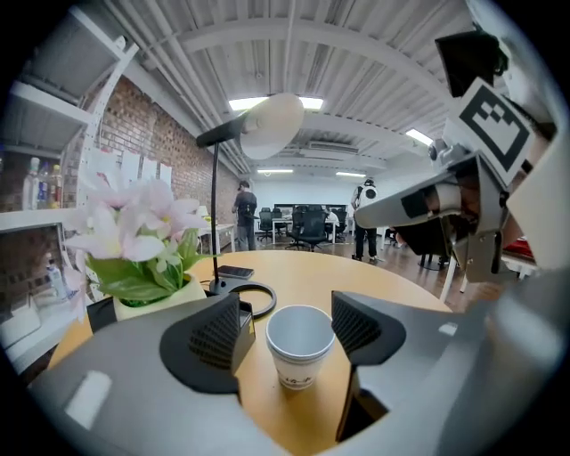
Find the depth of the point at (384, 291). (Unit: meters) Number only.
0.314
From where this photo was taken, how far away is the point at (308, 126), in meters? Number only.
2.181
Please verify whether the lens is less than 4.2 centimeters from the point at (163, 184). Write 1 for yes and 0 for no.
0
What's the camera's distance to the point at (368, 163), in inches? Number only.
151.4
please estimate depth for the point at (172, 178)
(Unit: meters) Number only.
1.455
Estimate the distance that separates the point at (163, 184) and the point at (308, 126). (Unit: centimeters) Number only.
286.6
